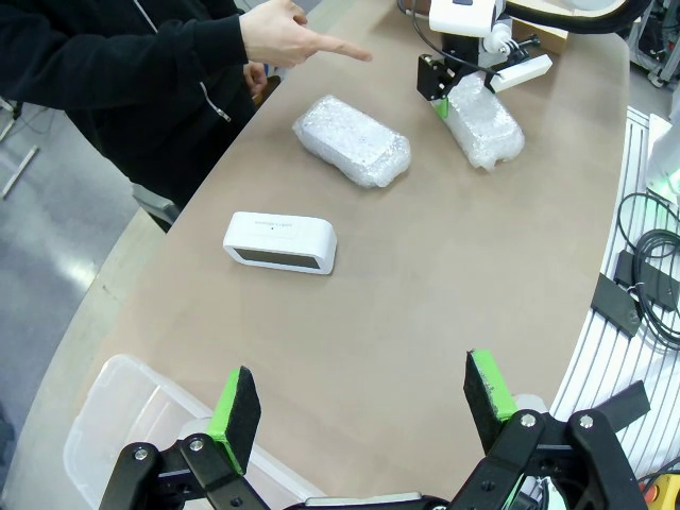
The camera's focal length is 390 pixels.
<question>Depth of the plain white block at pixel x=282, y=242 from the viewer?
(A) 29.2 cm
(B) 44.9 cm</question>
<answer>B</answer>
<question>delta depth the point at x=48, y=147 vs the point at x=80, y=272?
(A) 13.5 cm
(B) 46.5 cm
(C) 7.2 cm
(D) 25.0 cm</question>
<answer>B</answer>
<question>From where this photo was taken, how far away is the wrapped bundles at pixel x=353, y=142?
(A) 50.6 cm
(B) 84.6 cm</question>
<answer>A</answer>
<question>What's the distance to the point at x=406, y=215 from the camera position?
(A) 51.3 cm
(B) 24.7 cm</question>
<answer>A</answer>
<question>What's the depth to the point at x=392, y=459?
(A) 78.2 cm
(B) 40.7 cm
(C) 150.5 cm</question>
<answer>B</answer>
<question>What's the camera depth reading for the point at x=67, y=90?
(A) 37.7 cm
(B) 71.1 cm
(C) 19.9 cm
(D) 134.3 cm</question>
<answer>A</answer>
<question>If I drew a straight line from the plain white block at pixel x=282, y=242 to the wrapped bundles at pixel x=353, y=142, how long would it be?
(A) 17.3 cm
(B) 8.3 cm</question>
<answer>A</answer>
